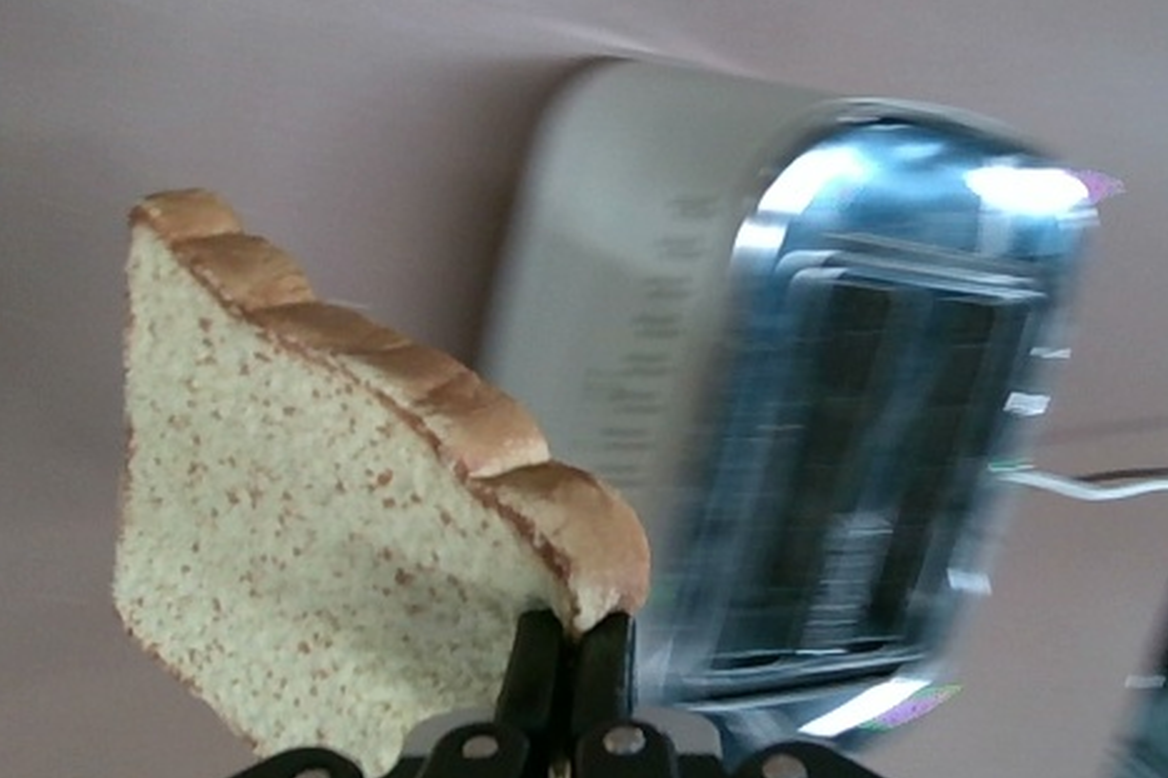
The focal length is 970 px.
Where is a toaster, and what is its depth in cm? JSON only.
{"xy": [779, 308], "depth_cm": 28.3}
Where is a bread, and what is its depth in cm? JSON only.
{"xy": [346, 514], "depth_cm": 17.4}
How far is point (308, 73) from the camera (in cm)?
36.8
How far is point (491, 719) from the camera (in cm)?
13.2
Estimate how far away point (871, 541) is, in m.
0.345
